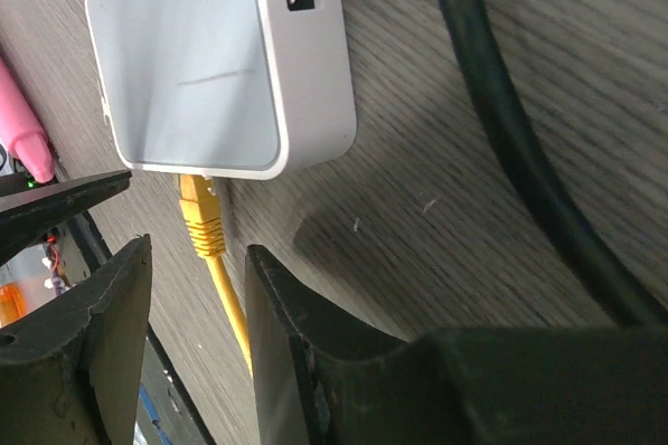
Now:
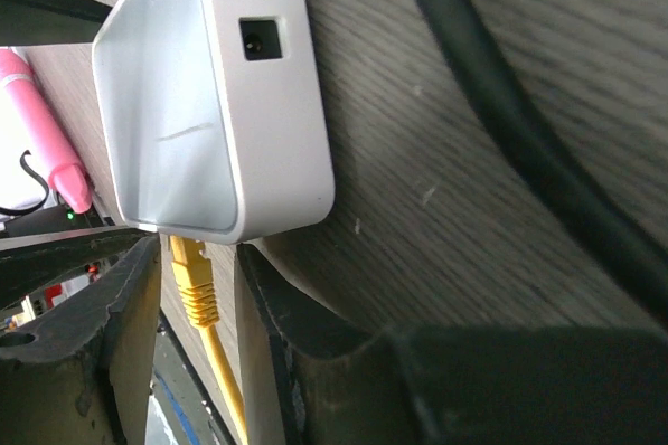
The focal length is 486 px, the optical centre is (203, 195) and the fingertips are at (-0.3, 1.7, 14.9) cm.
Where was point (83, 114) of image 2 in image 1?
[52, 83]
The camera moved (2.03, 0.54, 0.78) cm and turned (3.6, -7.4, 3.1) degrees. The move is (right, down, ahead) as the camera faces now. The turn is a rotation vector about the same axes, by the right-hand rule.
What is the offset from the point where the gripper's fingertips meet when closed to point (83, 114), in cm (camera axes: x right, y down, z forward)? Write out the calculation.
Match in image 1: (52, 83)
Lens distortion: small
With the camera's turn undone = (52, 83) rotated by (-3.6, 7.4, -3.1) degrees = (115, 124)
Shift in x = 115 - 83 = 32 px
Pixels from centre = 115 - 203 = -88 px
Depth = (focal length * move right - pixels from centre * move ahead) / shift = (486 * 2.03 - (-88) * 0.78) / 32 = (986.58 - (-68.64)) / 32 = 1055.22 / 32 = 33.0 cm
Right of the camera = (x - centre x) * depth / focal length = (83 - 203) * 33.0 / 486 = -8.1 cm
Down from the camera = (y - centre y) * depth / focal length = (114 - 195) * 33.0 / 486 = -5.5 cm
Offset = (right, down, depth) - fingertips = (-8.1, -5.5, 33.0) - (-0.3, 1.7, 14.9) = (-7.8, -7.2, 18.1) cm
Between the fingers? no
